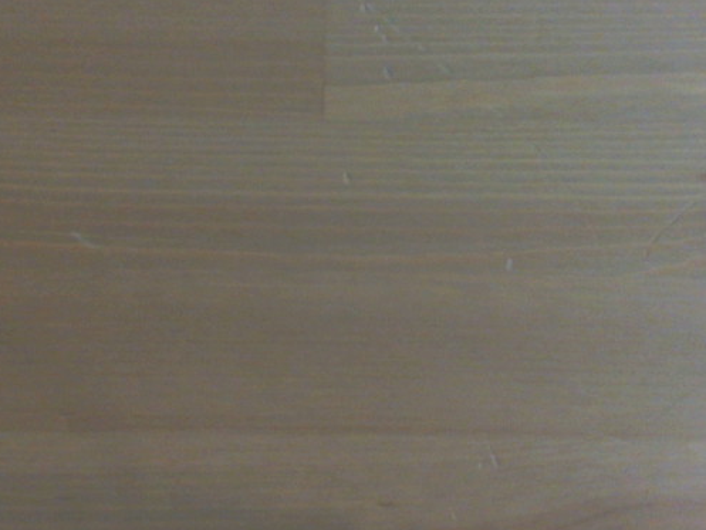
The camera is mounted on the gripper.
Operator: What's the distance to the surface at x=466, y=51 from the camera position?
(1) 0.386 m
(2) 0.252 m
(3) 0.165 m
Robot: (2) 0.252 m
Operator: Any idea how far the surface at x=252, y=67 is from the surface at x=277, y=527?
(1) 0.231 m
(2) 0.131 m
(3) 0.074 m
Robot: (2) 0.131 m
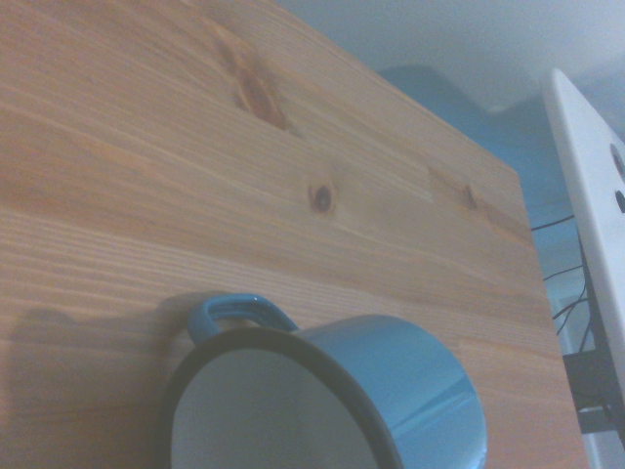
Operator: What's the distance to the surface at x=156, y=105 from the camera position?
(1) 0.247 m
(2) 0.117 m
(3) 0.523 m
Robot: (1) 0.247 m
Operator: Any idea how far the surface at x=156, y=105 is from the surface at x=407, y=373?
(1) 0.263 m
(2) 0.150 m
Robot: (2) 0.150 m
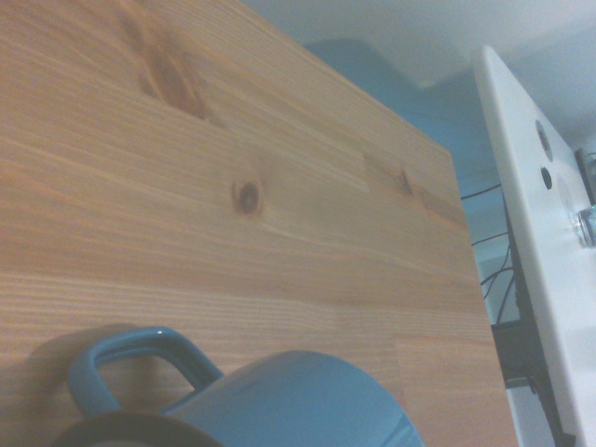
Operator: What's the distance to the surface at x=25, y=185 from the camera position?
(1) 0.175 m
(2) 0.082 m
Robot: (1) 0.175 m
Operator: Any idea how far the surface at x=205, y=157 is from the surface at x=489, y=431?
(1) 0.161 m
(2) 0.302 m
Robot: (2) 0.302 m
